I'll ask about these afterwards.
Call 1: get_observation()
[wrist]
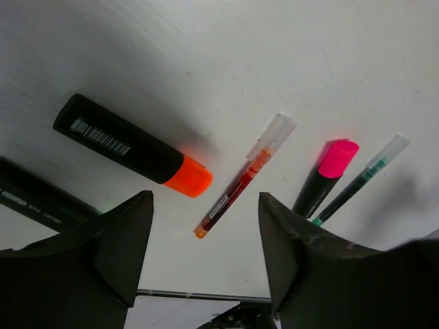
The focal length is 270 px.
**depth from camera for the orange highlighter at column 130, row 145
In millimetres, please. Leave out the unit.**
154

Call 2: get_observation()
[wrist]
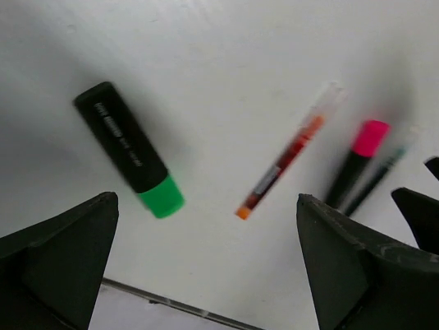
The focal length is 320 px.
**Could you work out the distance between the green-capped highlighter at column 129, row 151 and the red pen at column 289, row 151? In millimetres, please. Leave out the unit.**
141

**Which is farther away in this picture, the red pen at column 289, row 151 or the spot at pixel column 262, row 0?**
red pen at column 289, row 151

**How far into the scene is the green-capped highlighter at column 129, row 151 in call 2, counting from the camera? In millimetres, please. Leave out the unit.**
193

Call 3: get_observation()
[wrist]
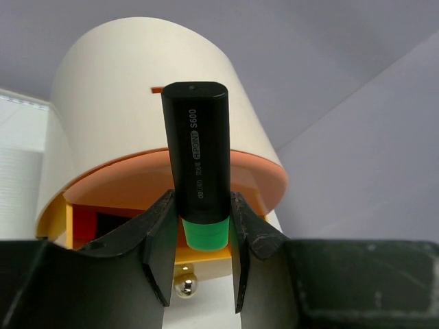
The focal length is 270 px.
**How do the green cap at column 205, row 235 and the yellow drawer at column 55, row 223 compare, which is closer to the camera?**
green cap

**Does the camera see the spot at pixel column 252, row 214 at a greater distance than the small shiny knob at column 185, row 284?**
no

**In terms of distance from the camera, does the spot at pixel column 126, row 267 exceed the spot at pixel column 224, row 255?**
no

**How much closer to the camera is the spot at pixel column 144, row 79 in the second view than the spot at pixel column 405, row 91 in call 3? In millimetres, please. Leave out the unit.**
332

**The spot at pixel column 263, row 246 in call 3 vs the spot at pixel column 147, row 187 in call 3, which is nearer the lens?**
spot at pixel column 263, row 246 in call 3

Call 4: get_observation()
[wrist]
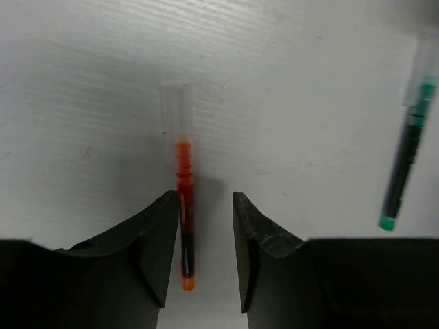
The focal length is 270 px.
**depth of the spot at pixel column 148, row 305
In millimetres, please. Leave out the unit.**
87

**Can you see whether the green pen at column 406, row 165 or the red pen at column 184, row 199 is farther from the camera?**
green pen

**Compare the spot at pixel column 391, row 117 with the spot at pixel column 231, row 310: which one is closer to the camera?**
spot at pixel column 391, row 117

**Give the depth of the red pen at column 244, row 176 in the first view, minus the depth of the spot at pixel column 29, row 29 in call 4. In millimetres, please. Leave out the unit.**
103

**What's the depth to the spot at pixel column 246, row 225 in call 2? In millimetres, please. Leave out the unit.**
315

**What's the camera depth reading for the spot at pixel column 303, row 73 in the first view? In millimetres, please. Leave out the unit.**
176

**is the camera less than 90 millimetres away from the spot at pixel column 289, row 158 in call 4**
no

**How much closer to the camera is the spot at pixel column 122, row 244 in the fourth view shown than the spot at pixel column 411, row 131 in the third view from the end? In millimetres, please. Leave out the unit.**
281

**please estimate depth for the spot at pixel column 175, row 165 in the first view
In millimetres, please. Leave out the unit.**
174

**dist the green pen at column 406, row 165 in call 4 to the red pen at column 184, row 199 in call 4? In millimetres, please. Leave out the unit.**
155

